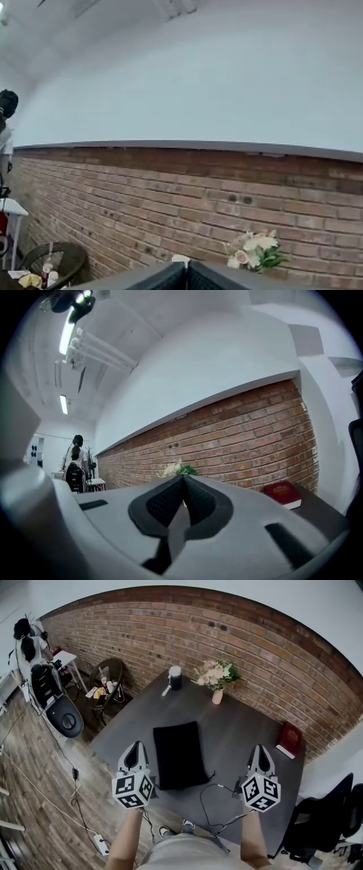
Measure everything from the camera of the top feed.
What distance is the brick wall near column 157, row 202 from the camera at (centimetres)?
90.8 centimetres
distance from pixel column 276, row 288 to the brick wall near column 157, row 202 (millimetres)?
909 millimetres
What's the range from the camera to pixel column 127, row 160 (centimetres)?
114.1 centimetres
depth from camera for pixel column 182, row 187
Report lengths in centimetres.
89.0 centimetres
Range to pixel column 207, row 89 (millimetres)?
939 millimetres
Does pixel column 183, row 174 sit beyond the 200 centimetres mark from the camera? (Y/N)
N
